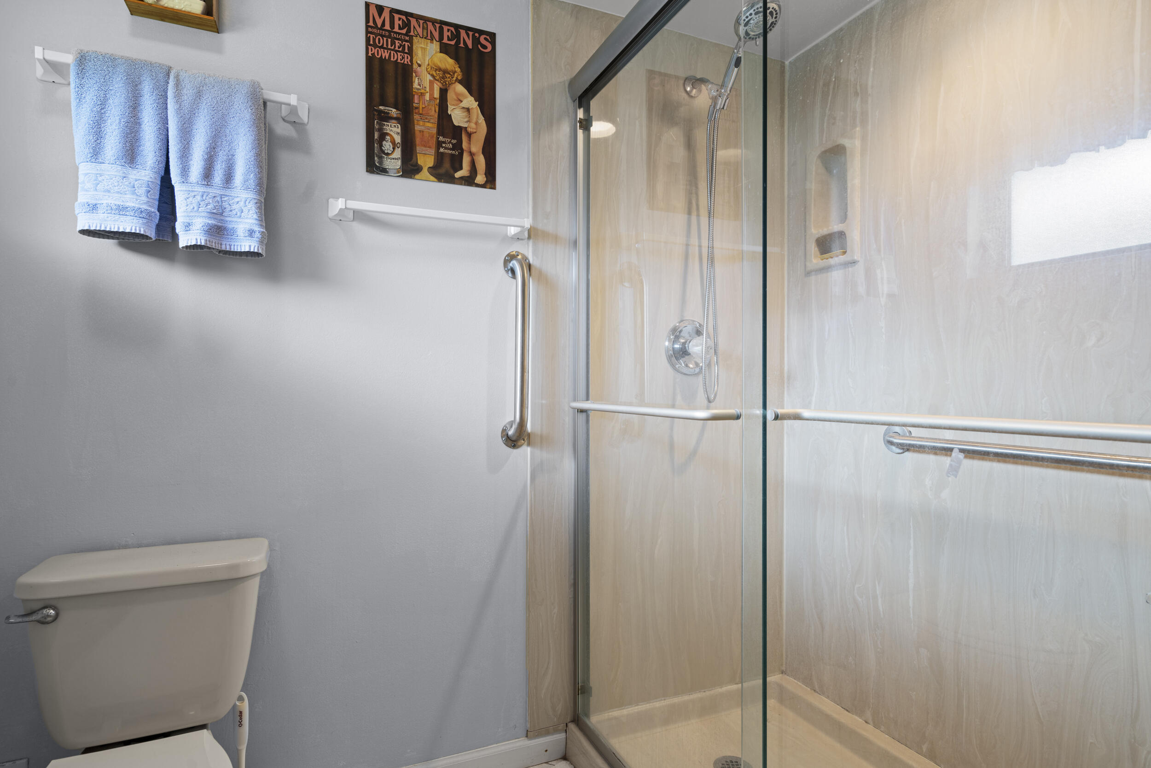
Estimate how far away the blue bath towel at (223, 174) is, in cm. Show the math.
Opposite edges: (216, 76), (219, 254)
Physical size ≈ 37.9 cm
Apparent size = sqrt((219 - 216)^2 + (254 - 76)^2) = 178 px
Focal length ≈ 580 px
Depth = focal length * physical size / apparent size = 580 * 37.9 / 178 = 123.5 cm
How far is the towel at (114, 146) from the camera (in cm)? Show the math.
Opposite edges: (120, 57), (116, 238)
Physical size ≈ 36.8 cm
Apparent size = sqrt((120 - 116)^2 + (238 - 57)^2) = 181 px
Depth = focal length * physical size / apparent size = 580 * 36.8 / 181 = 117.9 cm
